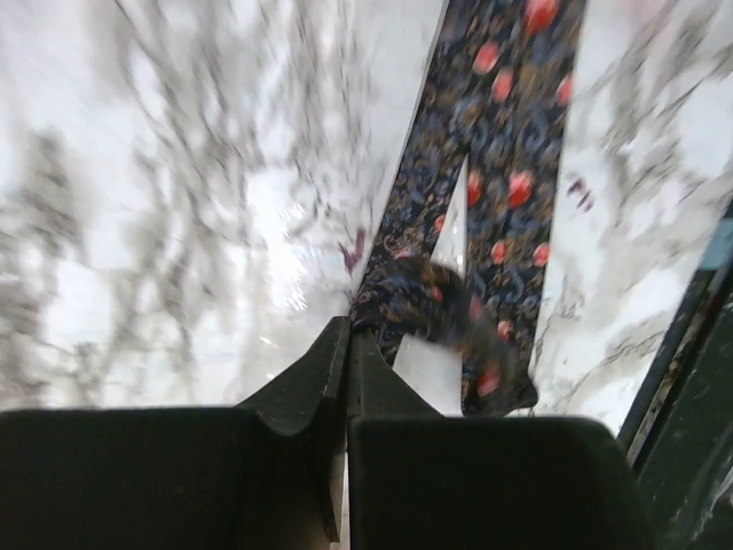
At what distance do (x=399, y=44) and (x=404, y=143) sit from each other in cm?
4.9

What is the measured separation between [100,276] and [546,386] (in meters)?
0.28

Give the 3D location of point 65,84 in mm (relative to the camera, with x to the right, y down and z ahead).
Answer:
(-155, -100, 226)

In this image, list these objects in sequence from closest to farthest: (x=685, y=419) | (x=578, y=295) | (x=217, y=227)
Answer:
1. (x=217, y=227)
2. (x=578, y=295)
3. (x=685, y=419)

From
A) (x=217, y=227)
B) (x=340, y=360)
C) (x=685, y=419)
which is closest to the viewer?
(x=340, y=360)

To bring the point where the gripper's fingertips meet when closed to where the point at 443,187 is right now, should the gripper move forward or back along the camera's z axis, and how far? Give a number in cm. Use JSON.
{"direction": "forward", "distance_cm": 10.1}

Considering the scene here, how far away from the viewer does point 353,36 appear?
226mm

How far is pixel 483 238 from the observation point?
26.0 cm

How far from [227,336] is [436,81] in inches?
7.38

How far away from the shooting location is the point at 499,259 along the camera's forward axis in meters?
0.26

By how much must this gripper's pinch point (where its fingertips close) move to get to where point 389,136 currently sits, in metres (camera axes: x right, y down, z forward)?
(0.017, -0.096, 0.092)

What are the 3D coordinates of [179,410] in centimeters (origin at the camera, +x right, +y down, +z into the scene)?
(-1.5, 1.0, 3.5)

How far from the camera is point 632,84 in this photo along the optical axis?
240 millimetres

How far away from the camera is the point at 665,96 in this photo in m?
0.24

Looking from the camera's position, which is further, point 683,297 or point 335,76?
point 683,297

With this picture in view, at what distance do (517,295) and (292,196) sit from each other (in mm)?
144

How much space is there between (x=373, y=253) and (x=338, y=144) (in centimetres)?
6.4

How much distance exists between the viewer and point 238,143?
0.24 metres

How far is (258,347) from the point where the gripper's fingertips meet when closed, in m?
0.14

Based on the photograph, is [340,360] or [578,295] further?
[578,295]

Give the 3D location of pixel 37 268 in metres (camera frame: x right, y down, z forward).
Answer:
(-0.190, -0.007, 0.253)

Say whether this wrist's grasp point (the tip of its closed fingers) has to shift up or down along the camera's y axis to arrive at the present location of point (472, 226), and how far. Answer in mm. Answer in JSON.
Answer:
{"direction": "up", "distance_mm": 50}

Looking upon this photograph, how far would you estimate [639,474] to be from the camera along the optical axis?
324 mm

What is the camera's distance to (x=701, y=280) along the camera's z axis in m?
0.28

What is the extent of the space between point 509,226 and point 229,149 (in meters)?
0.16

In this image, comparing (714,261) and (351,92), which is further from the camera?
(714,261)

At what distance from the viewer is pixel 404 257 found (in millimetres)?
252
